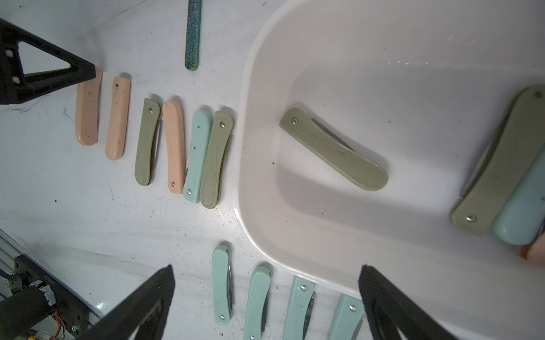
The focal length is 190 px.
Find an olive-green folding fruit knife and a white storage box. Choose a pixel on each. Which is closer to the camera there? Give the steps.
Olive-green folding fruit knife: at (332, 149), depth ≈ 16.9 cm
White storage box: at (253, 97), depth ≈ 13.4 cm
Comparison: 13.4 < 16.9
Closer: white storage box
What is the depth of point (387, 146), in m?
0.161
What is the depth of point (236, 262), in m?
0.224
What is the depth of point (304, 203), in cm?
18.9
